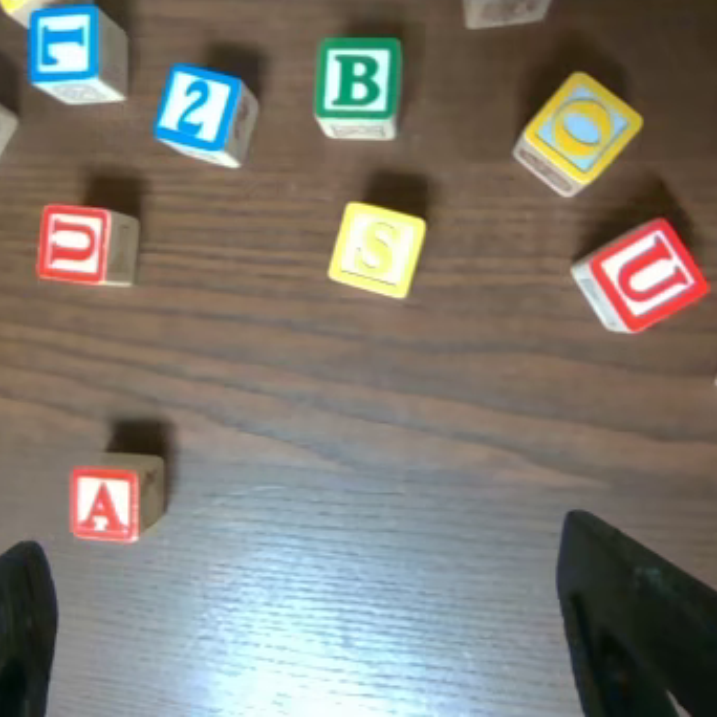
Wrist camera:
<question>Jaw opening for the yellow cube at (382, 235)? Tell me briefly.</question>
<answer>Edge to edge, the yellow cube at (382, 235) spans 3.0 cm.</answer>
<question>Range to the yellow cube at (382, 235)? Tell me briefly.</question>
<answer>The yellow cube at (382, 235) has a depth from the camera of 25.1 cm.</answer>
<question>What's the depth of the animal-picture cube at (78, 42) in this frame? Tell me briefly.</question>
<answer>The animal-picture cube at (78, 42) lies at roughly 27.2 cm from the camera.</answer>
